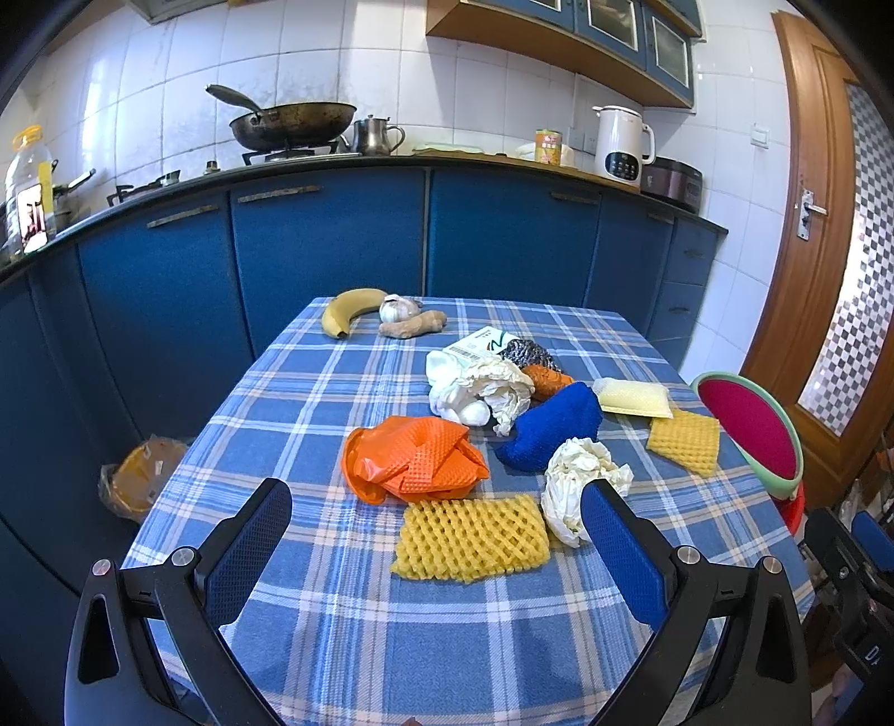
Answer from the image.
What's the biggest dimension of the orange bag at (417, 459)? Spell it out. Four inches.
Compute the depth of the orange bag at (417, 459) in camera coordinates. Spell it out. Eight inches.
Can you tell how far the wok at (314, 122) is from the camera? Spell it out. Twenty-three inches.
